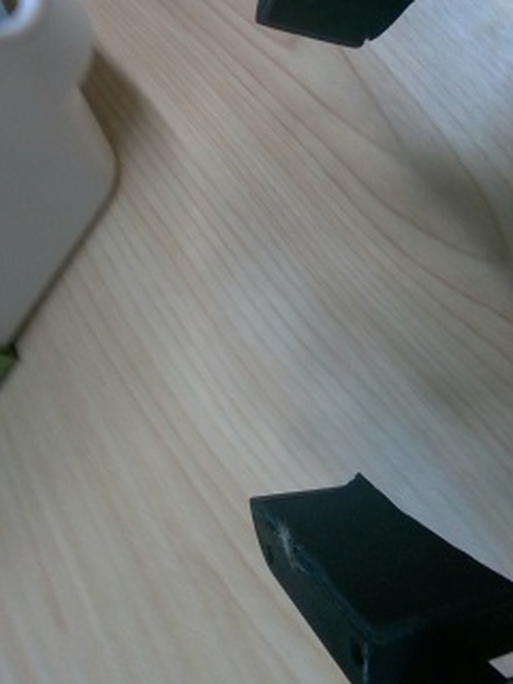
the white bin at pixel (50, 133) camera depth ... 0.137 m.
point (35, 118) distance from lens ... 0.130 m.
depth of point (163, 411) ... 0.172 m.
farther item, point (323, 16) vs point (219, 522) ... Point (219, 522).
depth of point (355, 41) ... 0.081 m.
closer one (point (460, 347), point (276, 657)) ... Point (460, 347).
